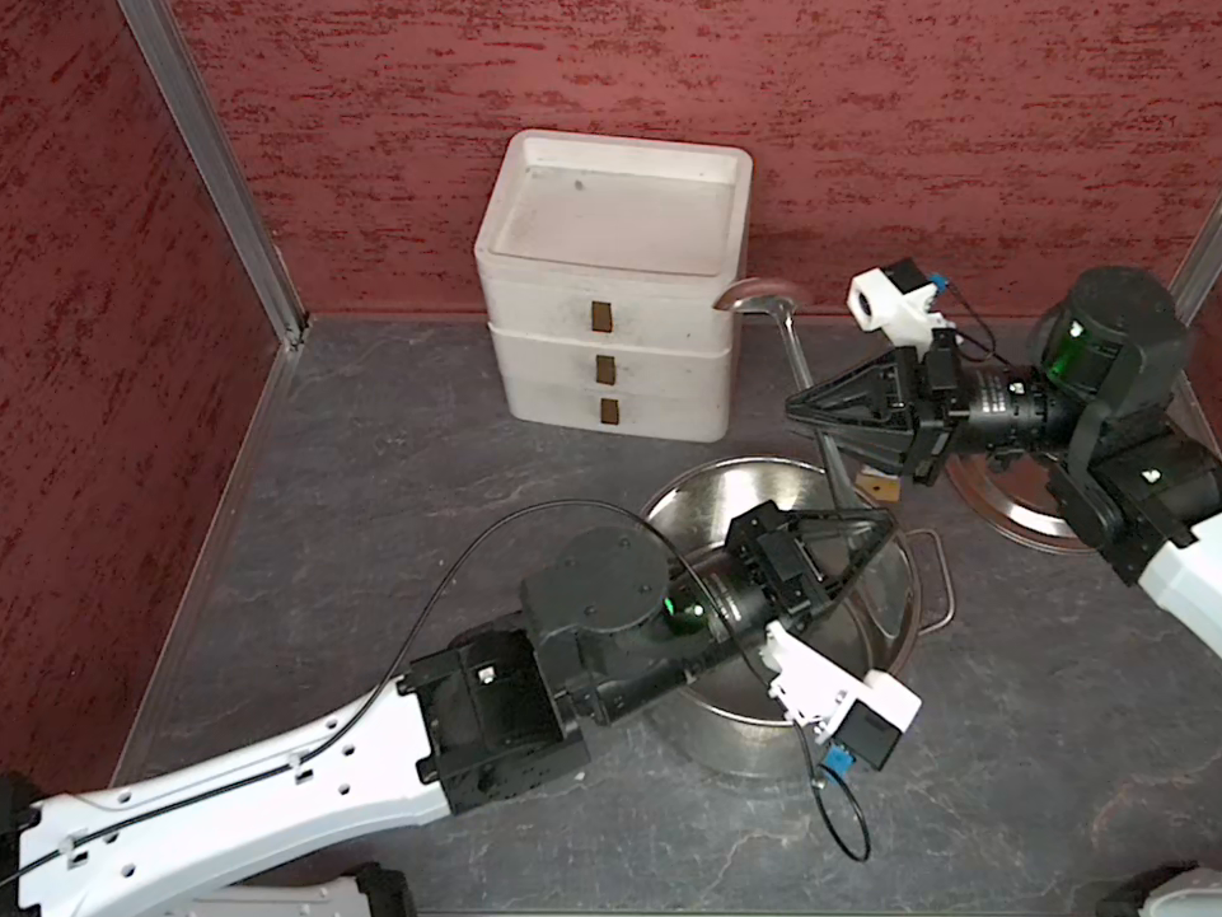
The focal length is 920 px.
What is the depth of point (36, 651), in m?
0.79
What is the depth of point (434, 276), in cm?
122.8
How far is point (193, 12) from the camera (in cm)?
94.2
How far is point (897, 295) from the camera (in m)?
0.62
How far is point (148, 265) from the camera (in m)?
0.96
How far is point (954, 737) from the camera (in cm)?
88.6
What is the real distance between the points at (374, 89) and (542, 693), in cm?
76.5
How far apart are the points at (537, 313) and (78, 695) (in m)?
0.56
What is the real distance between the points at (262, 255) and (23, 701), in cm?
58.0
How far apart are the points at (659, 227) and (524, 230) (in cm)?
14.4
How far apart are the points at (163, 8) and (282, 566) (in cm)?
58.5
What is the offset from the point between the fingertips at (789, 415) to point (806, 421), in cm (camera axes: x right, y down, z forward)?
1.0, 0.4, -1.3
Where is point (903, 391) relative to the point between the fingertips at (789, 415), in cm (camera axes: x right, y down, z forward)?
6.9, -1.5, -2.0
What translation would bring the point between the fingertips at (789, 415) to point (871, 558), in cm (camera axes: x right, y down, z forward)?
4.3, 8.3, -5.2
